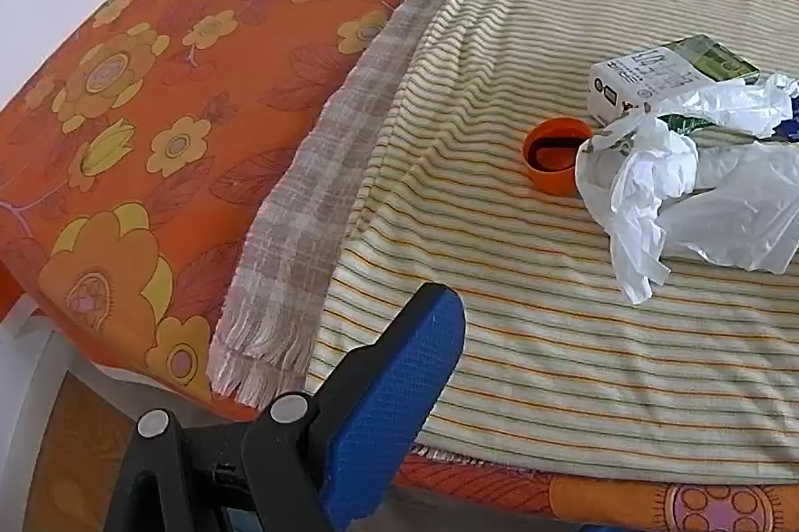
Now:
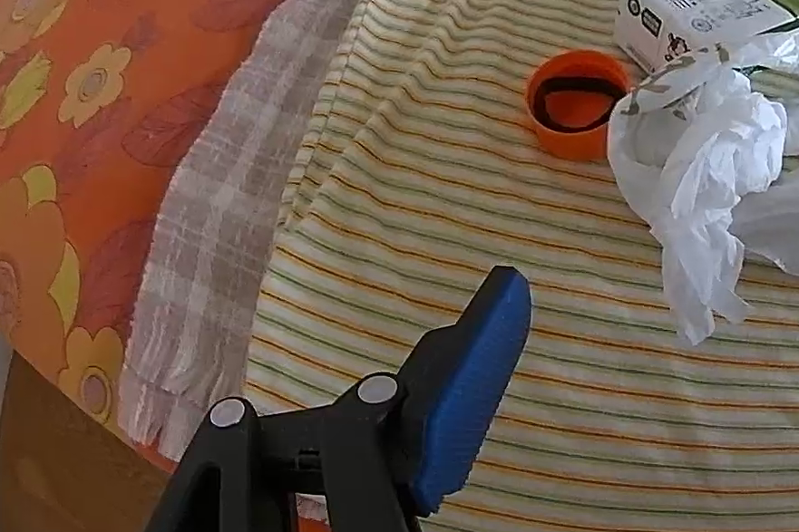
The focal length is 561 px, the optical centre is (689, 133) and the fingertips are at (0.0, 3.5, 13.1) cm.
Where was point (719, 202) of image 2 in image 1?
[644, 201]
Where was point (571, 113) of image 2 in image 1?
[556, 162]
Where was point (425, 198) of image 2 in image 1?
[452, 220]
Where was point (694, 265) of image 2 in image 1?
[629, 244]
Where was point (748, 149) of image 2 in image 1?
[662, 165]
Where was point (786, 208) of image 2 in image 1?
[700, 211]
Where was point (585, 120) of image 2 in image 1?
[565, 164]
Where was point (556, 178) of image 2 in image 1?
[545, 206]
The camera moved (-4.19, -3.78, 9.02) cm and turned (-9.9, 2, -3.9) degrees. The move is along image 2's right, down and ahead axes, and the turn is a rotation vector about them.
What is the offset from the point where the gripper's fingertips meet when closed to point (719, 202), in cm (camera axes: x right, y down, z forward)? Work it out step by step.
In image 1: (644, 201)
Lens distortion: small
With the camera's turn undone = (644, 201) rotated by (9.9, -2, 3.9) degrees = (623, 100)
Shift in y = 100 - 202 = -102 px
Pixels from centre = 100 - 133 = -33 px
Depth = (focal length * move down - pixels from centre * move ahead) / shift = (561 * (-3.78) - (-33) * 9.02) / (-102) = (-2120.58 - (-297.66)) / (-102) = -1822.92 / (-102) = 17.9 cm
Right of the camera = (x - centre x) * depth / focal length = (719 - 689) * 17.9 / 561 = 1.0 cm
Down from the camera = (y - centre y) * depth / focal length = (202 - 133) * 17.9 / 561 = 2.2 cm
Offset = (right, down, depth) - fingertips = (1.0, 2.2, 17.9) - (0.0, 3.5, 13.1) = (1.0, -1.3, 4.8) cm
Would the fingertips close on that exact spot? no
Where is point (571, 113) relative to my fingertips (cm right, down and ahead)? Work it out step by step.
In image 1: (556, 162)
Lens distortion: small
With the camera's turn undone = (556, 162) rotated by (9.9, -2, 3.9) degrees = (536, 55)
Shift in y = 55 - 113 = -58 px
Pixels from centre = 55 - 133 = -78 px
Depth = (focal length * move down - pixels from centre * move ahead) / shift = (561 * (-3.78) - (-78) * 9.02) / (-58) = (-2120.58 - (-703.56)) / (-58) = -1417.02 / (-58) = 24.4 cm
Right of the camera = (x - centre x) * depth / focal length = (571 - 689) * 24.4 / 561 = -5.1 cm
Down from the camera = (y - centre y) * depth / focal length = (113 - 133) * 24.4 / 561 = -0.9 cm
Offset = (right, down, depth) - fingertips = (-5.1, -0.9, 24.4) - (0.0, 3.5, 13.1) = (-5.1, -4.4, 11.3) cm
Would the fingertips close on that exact spot? no
